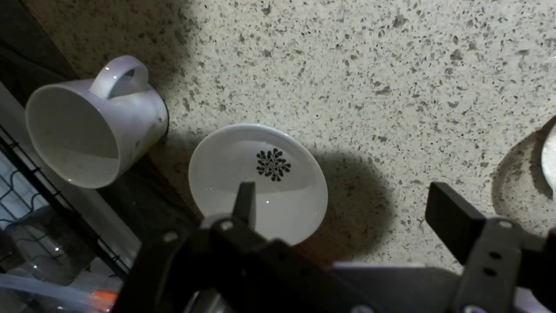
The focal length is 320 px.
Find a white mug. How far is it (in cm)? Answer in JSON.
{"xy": [81, 149], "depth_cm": 35.3}
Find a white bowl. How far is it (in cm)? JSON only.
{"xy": [248, 152], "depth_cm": 37.4}
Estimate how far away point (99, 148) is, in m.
0.364
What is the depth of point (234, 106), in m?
0.354
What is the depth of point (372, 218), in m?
0.374
